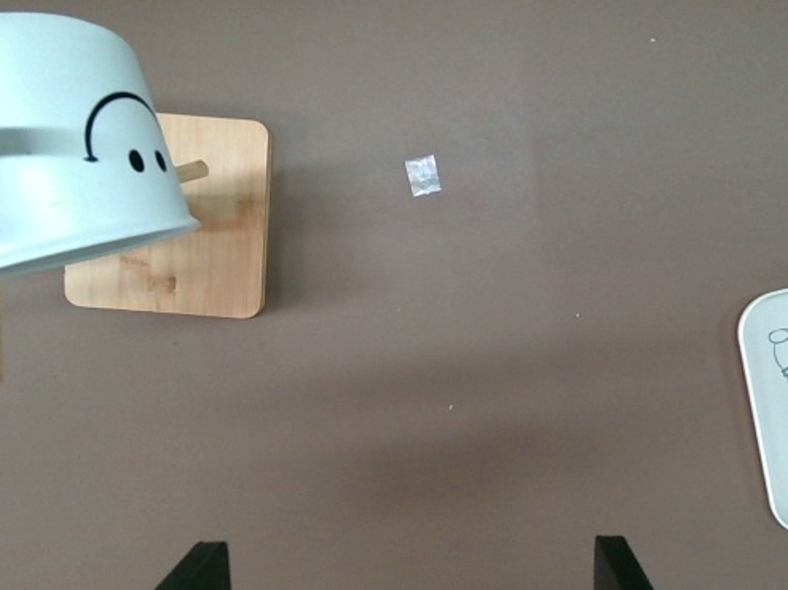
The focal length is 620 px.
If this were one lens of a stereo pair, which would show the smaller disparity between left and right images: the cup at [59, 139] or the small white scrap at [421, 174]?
The small white scrap.
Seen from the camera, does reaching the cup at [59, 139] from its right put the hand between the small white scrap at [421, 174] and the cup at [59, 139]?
Yes.
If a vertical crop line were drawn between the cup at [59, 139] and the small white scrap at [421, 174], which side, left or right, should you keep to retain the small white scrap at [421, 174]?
Right.
